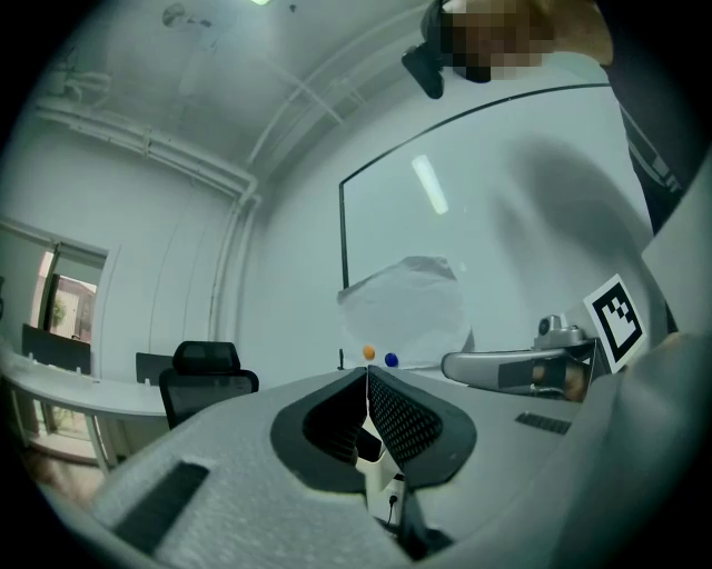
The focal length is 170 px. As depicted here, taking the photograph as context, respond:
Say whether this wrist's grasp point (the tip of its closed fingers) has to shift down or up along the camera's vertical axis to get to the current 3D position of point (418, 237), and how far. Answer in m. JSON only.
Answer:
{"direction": "up", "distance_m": 0.156}

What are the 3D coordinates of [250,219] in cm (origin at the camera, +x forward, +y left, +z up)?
(178.5, 133.5, 81.1)

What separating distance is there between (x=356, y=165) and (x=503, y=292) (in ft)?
4.107

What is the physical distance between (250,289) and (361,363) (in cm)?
177.2

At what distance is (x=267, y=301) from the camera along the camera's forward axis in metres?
1.465

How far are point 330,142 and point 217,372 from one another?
7.163ft

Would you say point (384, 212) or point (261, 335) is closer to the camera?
point (384, 212)

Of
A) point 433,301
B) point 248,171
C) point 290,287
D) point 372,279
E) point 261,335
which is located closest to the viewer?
point 433,301

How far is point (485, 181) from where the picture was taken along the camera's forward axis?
264 millimetres

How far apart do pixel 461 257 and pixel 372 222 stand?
0.247m

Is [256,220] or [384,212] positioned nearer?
[384,212]

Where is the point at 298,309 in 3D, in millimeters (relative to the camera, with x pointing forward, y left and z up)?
(1104, 414, -167)

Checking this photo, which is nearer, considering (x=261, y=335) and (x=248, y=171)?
(x=261, y=335)

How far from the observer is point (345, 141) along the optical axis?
1.281 meters

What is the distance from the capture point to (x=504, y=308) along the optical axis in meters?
0.221

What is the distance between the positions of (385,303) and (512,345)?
24.4 cm

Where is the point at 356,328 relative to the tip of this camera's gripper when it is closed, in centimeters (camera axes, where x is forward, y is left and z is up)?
(28.6, 1.5, -5.1)

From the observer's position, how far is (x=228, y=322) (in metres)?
1.377

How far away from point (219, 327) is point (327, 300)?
50.46 inches

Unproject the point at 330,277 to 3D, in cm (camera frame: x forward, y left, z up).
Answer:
(94.4, 16.1, 4.5)

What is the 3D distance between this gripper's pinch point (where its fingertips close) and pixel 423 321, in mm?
218

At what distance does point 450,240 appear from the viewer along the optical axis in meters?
0.299

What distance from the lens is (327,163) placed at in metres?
1.362

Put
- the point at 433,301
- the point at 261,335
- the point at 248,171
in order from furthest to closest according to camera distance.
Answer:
the point at 248,171 → the point at 261,335 → the point at 433,301

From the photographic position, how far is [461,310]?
25.7 cm

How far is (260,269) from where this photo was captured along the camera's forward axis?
175.4 cm

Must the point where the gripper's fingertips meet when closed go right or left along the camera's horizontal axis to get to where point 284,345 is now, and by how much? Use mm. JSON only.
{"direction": "left", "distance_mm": 564}
